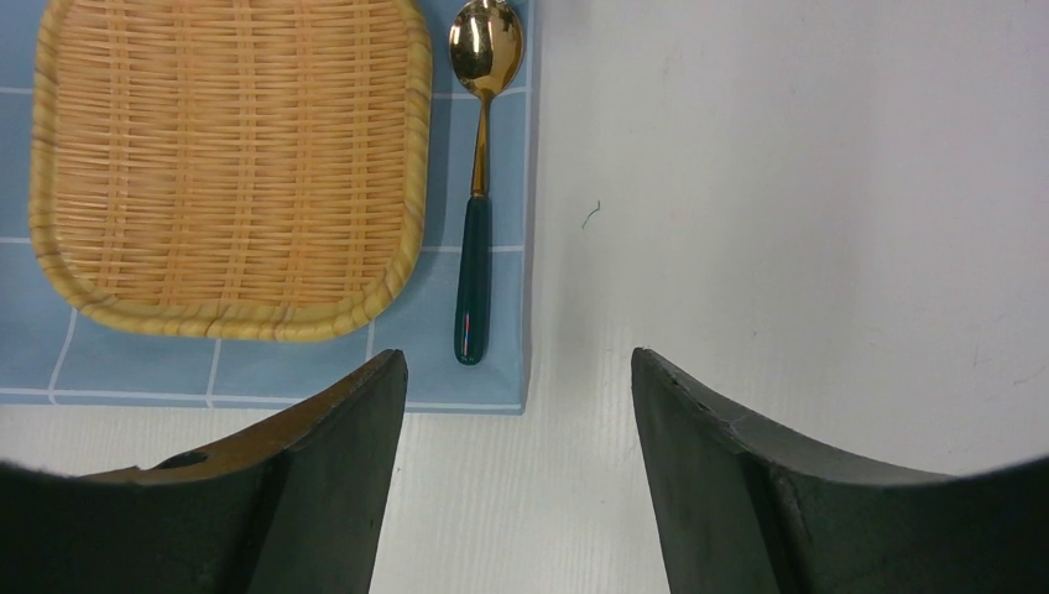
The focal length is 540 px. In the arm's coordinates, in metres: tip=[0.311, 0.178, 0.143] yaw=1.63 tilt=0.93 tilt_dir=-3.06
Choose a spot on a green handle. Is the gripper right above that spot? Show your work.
Green handle: pixel (475, 262)
Where the gripper would land: (527, 341)
Gap right in the picture ~ -0.026 m
Gap up in the picture ~ 0.040 m
Picture right, in the arm's axes = (cos(yaw), sin(yaw)) = (cos(1.63), sin(1.63)) = (-0.059, 0.998)
Picture up, in the arm's axes = (-sin(yaw), cos(yaw)) = (-0.998, -0.059)
Move = gap right * picture right + gap up * picture up = -0.026 * (-0.059, 0.998) + 0.040 * (-0.998, -0.059) = (-0.038, -0.028) m
Goal = tip + move = (0.311, 0.178) + (-0.038, -0.028) = (0.273, 0.150) m
Distance to move = sqrt((-0.038)**2 + (-0.028)**2) = 0.047 m
Lined up (within 0.02 m)? 0.047 >= 0.02, so no
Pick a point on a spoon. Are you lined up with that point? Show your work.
Spoon: pixel (486, 40)
Where the gripper would land: (527, 341)
Gap right in the picture ~ -0.018 m
Gap up in the picture ~ 0.147 m
Picture right, in the arm's axes = (cos(yaw), sin(yaw)) = (cos(1.63), sin(1.63)) = (-0.059, 0.998)
Picture up, in the arm's axes = (-sin(yaw), cos(yaw)) = (-0.998, -0.059)
Move = gap right * picture right + gap up * picture up = -0.018 * (-0.059, 0.998) + 0.147 * (-0.998, -0.059) = (-0.146, -0.027) m
Goal = tip + move = (0.311, 0.178) + (-0.146, -0.027) = (0.165, 0.151) m
Distance to move = sqrt((-0.146)**2 + (-0.027)**2) = 0.148 m
Lined up (within 0.02 m)? 0.148 >= 0.02, so no
